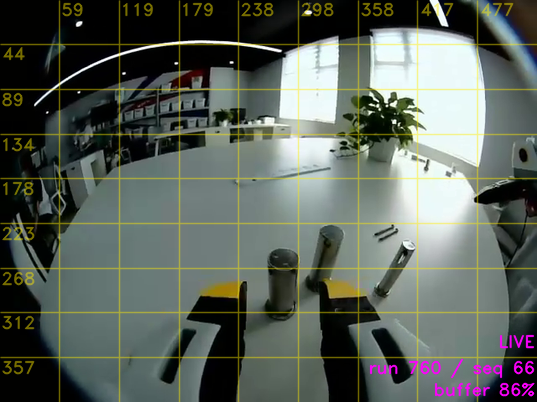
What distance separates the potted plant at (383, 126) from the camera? 629 millimetres.
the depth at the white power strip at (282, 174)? 445 millimetres.
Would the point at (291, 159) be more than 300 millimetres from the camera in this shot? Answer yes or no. Yes.
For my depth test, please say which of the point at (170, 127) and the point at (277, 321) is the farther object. The point at (170, 127).
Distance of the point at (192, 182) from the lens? 379 millimetres.
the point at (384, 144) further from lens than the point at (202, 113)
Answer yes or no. No.
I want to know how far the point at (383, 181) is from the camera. 460 millimetres.
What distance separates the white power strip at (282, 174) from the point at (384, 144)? 554 millimetres.
